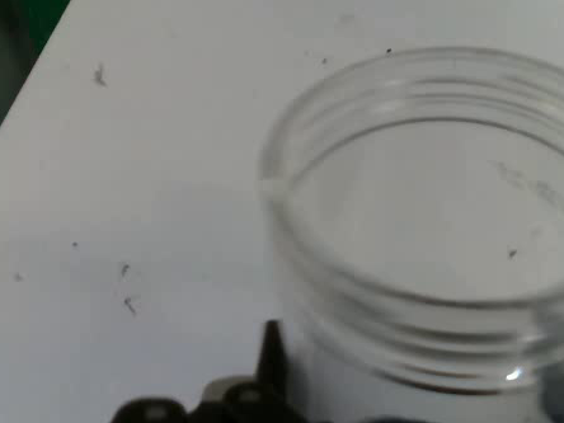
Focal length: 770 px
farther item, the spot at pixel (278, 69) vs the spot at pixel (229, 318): the spot at pixel (278, 69)
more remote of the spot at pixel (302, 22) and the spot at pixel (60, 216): the spot at pixel (302, 22)
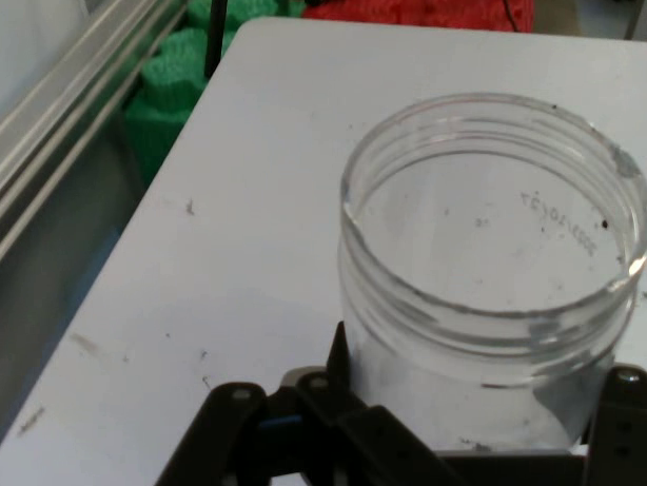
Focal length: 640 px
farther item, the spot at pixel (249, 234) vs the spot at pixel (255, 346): the spot at pixel (249, 234)
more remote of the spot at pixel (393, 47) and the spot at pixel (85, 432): the spot at pixel (393, 47)
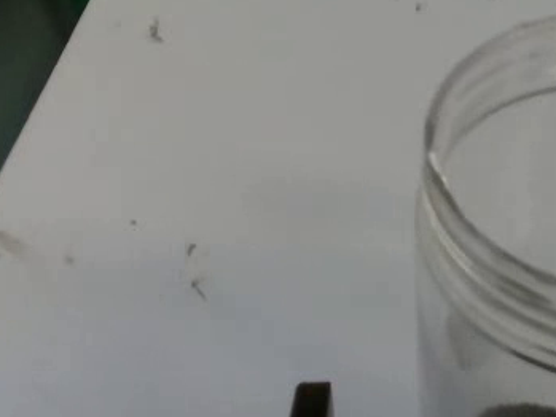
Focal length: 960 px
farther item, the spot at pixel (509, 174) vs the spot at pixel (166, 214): the spot at pixel (166, 214)
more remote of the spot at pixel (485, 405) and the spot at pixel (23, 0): the spot at pixel (23, 0)
